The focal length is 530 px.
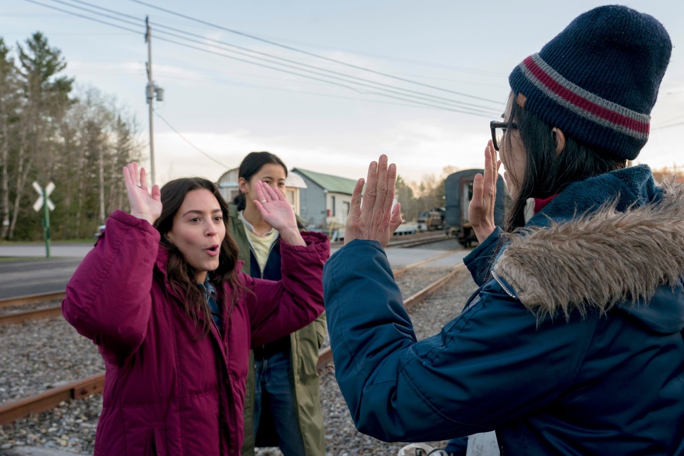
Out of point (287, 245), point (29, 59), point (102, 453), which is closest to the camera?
point (102, 453)

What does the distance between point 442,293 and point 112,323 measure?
10.6m

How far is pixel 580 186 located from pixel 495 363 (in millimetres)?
435

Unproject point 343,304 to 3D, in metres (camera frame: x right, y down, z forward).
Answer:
(0.00, 0.17, 1.22)

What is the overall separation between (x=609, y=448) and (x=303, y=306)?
1.72 metres

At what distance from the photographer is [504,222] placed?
4.79 feet

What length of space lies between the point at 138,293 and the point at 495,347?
1330 millimetres

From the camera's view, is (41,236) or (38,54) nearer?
(41,236)

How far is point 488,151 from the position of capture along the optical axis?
167 cm

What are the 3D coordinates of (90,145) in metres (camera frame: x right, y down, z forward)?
(-19.58, -6.41, 42.15)

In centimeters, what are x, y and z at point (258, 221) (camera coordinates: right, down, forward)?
(-56, -4, 361)

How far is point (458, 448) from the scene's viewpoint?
2.01 m

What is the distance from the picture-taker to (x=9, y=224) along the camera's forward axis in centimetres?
3630

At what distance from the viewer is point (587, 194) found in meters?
1.12

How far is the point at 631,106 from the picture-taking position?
1169 mm

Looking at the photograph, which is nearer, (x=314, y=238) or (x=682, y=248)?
(x=682, y=248)

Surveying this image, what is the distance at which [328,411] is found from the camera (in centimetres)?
499

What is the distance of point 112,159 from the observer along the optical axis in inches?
1698

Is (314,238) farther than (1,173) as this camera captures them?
No

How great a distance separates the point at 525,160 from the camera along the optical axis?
128cm

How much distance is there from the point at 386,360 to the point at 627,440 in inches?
19.3

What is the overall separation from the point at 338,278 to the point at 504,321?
0.41 meters

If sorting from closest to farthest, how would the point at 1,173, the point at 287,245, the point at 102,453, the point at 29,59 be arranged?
the point at 102,453 < the point at 287,245 < the point at 1,173 < the point at 29,59
